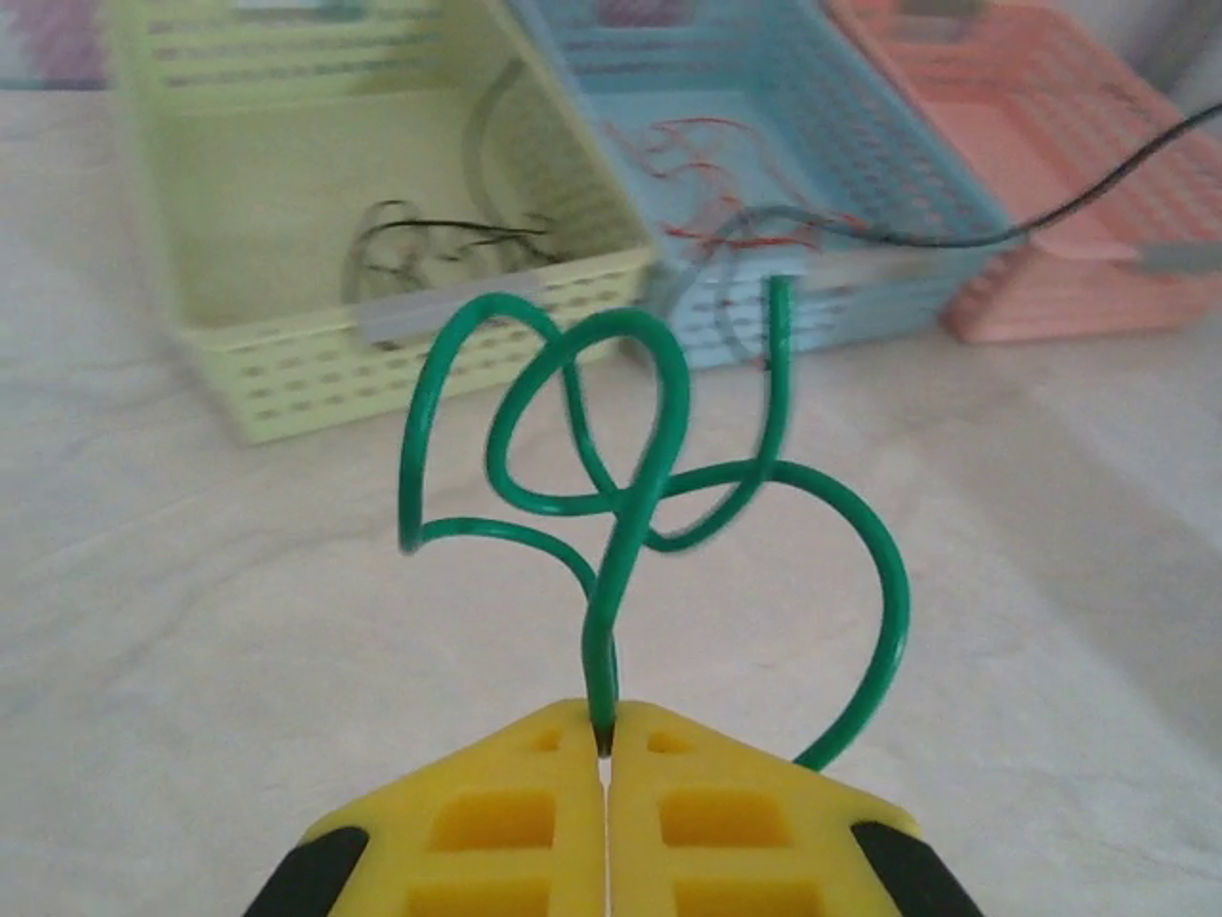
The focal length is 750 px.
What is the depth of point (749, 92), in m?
0.581
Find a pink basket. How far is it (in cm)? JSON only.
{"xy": [1041, 109], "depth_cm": 60.5}
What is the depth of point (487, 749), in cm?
7.7
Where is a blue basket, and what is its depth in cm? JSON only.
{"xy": [766, 65], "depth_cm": 56.1}
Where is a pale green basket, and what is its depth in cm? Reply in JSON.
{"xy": [270, 123], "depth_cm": 47.3}
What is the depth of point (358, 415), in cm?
35.5
